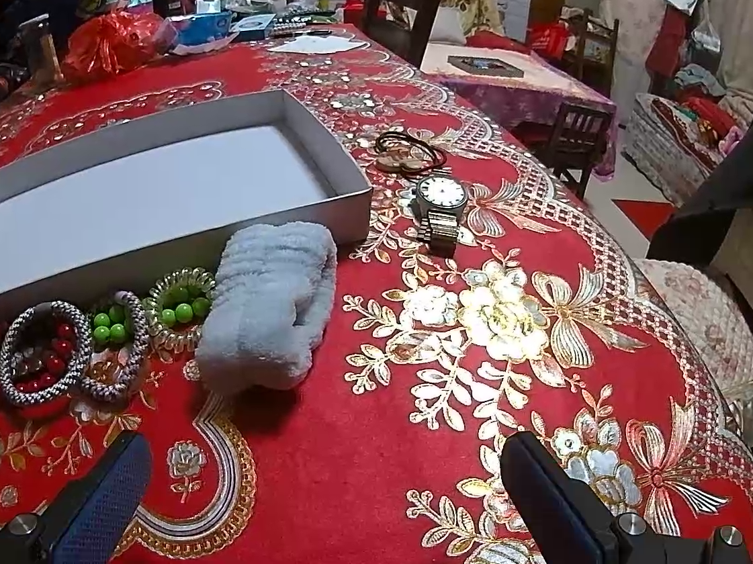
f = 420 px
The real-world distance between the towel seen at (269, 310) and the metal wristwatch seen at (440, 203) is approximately 15 cm.
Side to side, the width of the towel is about 5 cm.
